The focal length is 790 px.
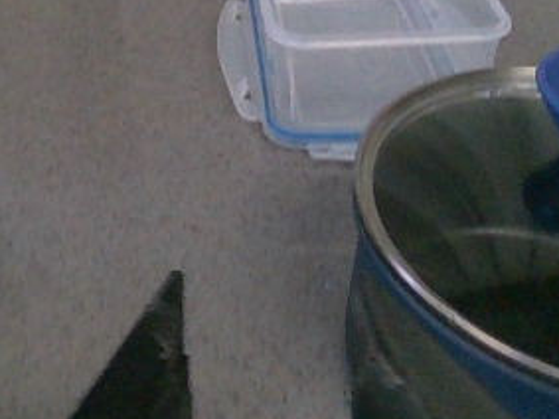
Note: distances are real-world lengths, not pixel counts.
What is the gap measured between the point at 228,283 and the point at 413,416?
291 millimetres

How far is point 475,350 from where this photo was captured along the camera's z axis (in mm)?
239

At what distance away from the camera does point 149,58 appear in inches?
20.40

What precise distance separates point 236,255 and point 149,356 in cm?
29.9

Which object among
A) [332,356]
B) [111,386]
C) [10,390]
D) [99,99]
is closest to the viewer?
[111,386]

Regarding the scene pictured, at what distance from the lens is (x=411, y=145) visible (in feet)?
1.010

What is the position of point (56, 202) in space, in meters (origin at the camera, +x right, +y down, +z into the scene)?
(-0.116, -0.003, 0.403)

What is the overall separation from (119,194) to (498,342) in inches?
9.13

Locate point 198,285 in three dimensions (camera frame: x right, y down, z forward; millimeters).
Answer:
(-38, 34, 366)

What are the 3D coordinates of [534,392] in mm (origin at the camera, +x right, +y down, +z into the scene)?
(71, 51, 238)

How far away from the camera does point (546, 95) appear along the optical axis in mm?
258

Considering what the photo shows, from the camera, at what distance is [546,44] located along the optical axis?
55.9cm

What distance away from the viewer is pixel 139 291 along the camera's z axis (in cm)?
36.1

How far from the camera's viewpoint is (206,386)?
0.325 meters

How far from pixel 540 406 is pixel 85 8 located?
0.443m

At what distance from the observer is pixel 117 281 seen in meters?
0.364

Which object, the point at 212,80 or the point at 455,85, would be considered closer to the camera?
the point at 455,85

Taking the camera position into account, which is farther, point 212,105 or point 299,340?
point 212,105

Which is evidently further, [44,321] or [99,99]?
[99,99]

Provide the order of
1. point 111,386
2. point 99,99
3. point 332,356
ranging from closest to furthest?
point 111,386 → point 332,356 → point 99,99

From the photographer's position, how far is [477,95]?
32.7 centimetres

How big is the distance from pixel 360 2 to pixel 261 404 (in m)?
0.358

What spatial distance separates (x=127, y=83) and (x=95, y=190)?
0.108 metres
